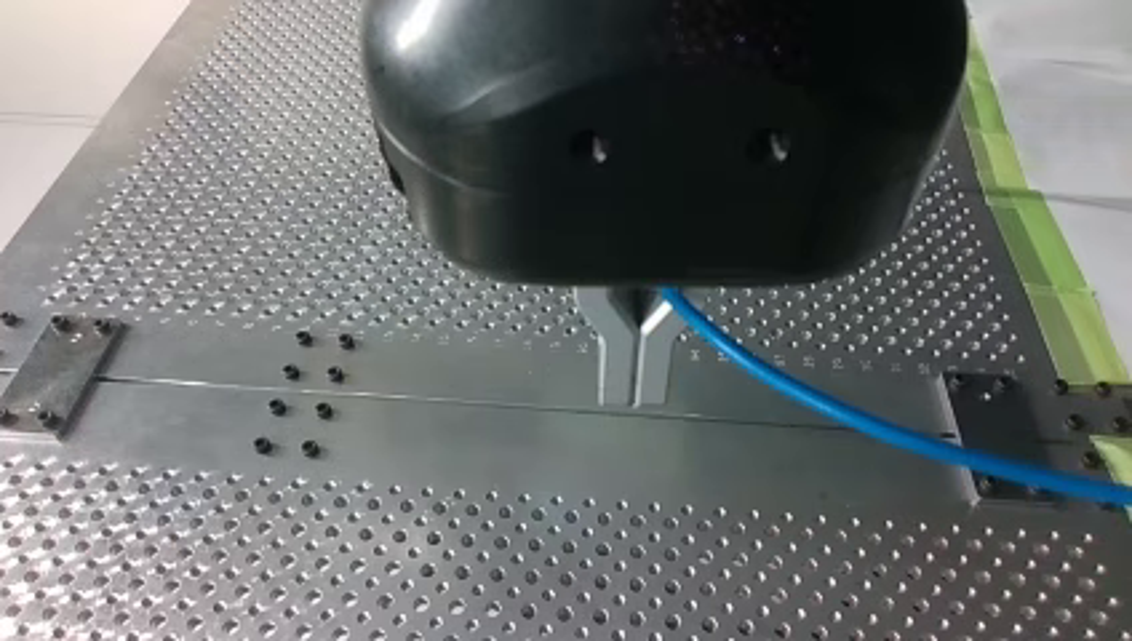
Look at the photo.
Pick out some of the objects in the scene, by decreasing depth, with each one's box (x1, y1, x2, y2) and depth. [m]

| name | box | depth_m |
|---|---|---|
| green tape | [961, 32, 1129, 385] | 0.584 |
| metal bracket plate | [0, 315, 123, 438] | 0.535 |

